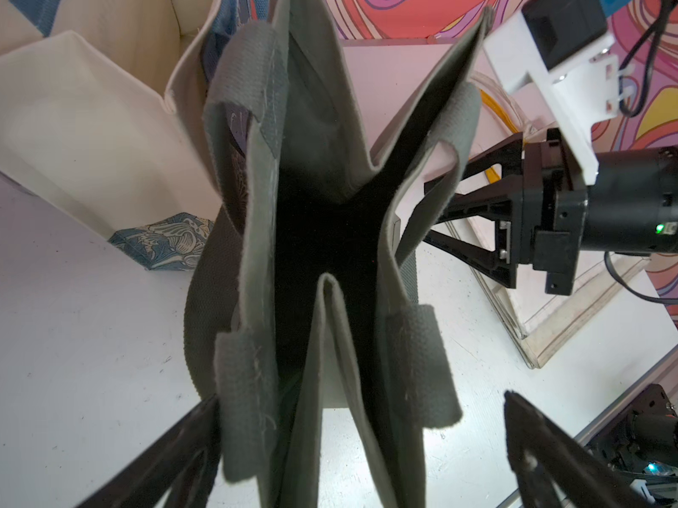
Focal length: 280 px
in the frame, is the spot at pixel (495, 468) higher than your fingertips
No.
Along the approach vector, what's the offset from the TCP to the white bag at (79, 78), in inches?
Moving straight along its axis, the tool tip reaches the level of the white bag at (79, 78) after 3.7 in.
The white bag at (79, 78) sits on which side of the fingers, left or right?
For alignment with the white bag at (79, 78), the direction of travel is left.
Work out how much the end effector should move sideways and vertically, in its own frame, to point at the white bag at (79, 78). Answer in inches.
The in-plane displacement from the gripper axis to the white bag at (79, 78) amounts to 5.3 in left and 3.7 in up.
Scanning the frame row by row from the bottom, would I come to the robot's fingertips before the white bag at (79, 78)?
Yes.
